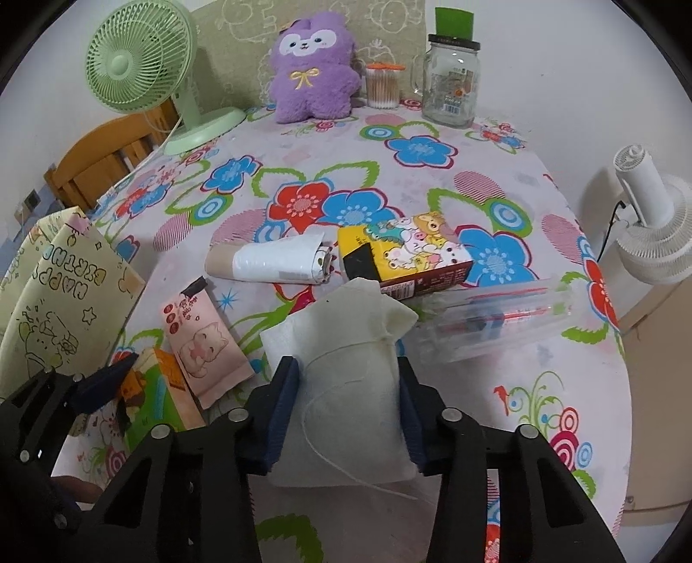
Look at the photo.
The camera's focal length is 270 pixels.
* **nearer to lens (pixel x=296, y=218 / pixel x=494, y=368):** Pixel x=494, y=368.
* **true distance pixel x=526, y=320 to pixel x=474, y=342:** 3.8 centimeters.
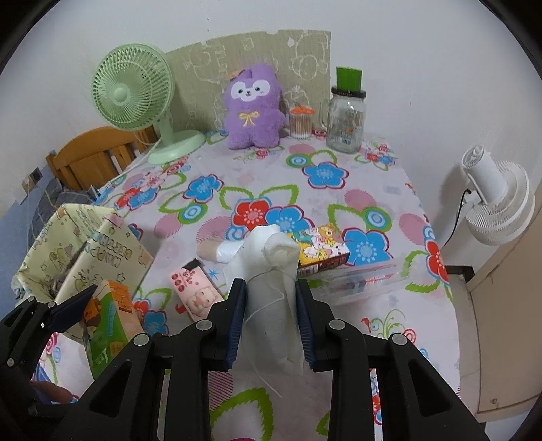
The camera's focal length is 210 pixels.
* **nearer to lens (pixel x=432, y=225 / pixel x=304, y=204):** Pixel x=304, y=204.
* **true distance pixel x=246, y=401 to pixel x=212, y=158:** 44.4 centimeters.
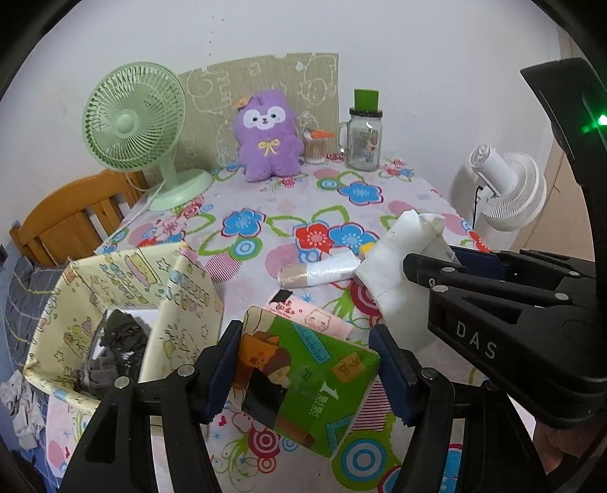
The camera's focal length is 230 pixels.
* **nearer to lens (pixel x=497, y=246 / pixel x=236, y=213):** Pixel x=236, y=213.
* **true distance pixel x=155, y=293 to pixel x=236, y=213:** 20.6 centimeters.
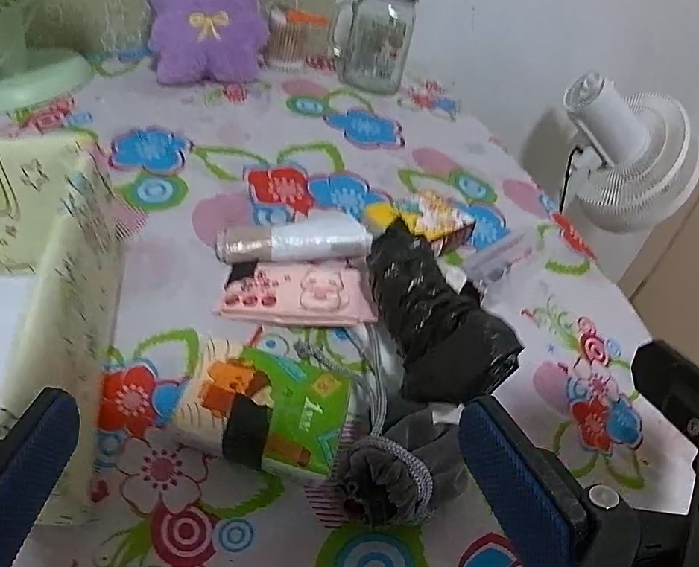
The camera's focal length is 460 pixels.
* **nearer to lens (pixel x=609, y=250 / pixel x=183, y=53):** Pixel x=183, y=53.
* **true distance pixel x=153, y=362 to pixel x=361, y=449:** 11.4 centimeters.
